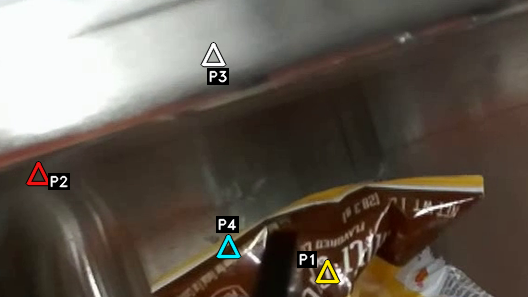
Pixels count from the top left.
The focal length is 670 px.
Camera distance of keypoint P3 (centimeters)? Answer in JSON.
{"estimate_cm": 16.8}
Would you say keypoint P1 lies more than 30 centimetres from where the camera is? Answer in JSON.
{"estimate": false}
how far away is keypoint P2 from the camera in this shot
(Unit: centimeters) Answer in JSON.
{"estimate_cm": 22.1}
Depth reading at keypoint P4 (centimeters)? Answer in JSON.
{"estimate_cm": 23.7}
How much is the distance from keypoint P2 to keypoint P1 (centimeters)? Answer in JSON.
{"estimate_cm": 9.5}
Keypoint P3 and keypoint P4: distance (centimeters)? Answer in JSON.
{"estimate_cm": 8.9}
